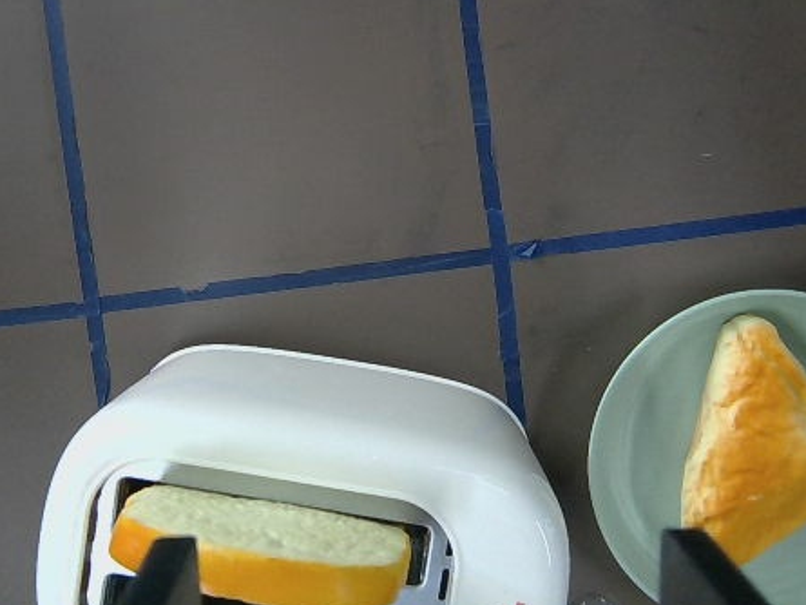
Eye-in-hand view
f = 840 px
Q1. After a 300 mm push forward along its pointing axis, is the end effector still shy of the toaster? Yes or no?
A1. No.

